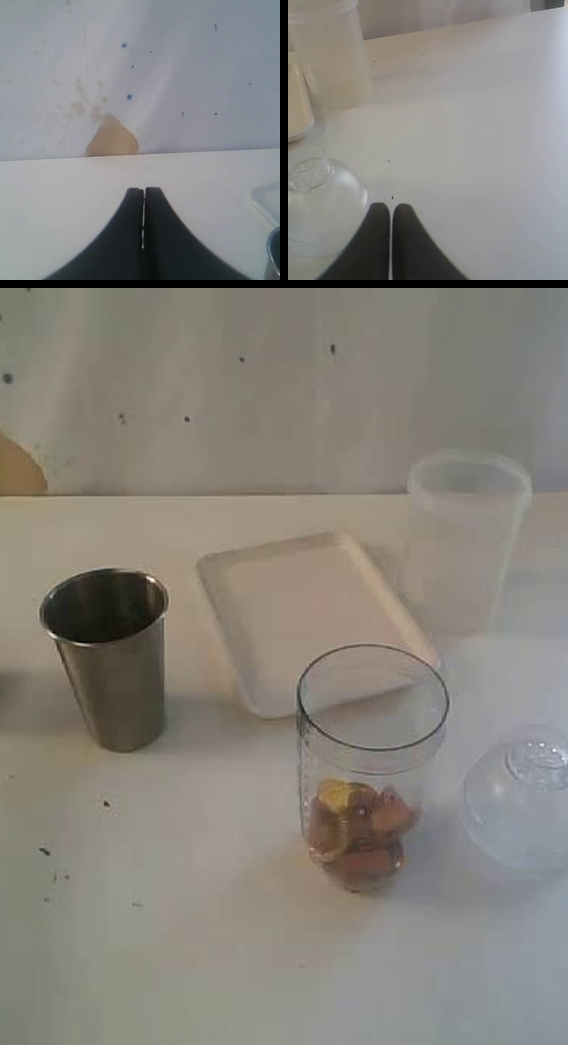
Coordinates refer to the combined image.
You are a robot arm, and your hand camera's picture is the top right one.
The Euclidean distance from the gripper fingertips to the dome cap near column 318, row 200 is 19.0cm.
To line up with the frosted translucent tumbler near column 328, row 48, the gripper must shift left.
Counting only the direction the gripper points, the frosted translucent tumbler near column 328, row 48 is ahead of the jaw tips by 36.8cm.
